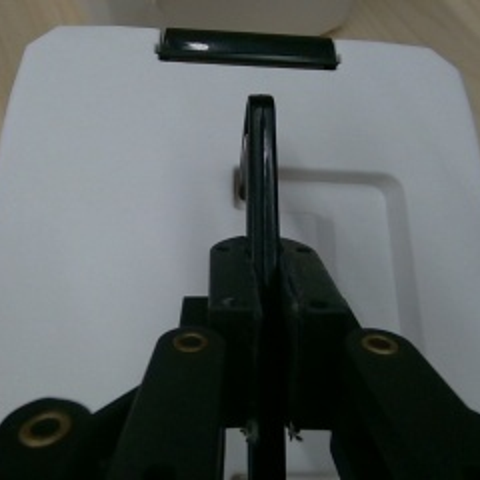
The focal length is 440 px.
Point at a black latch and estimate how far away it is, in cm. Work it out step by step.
Pixel: (247, 49)
Opposite edges: (159, 43), (334, 54)
Size in the image = sqrt((334 - 159)^2 + (54 - 43)^2) = 175 px
True size ≈ 6.7 cm
Distance = focal length * true size / size in the image = 440 * 6.7 / 175 = 16.8 cm
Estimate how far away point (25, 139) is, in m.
0.145
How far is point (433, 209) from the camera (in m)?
0.141
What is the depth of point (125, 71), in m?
0.163
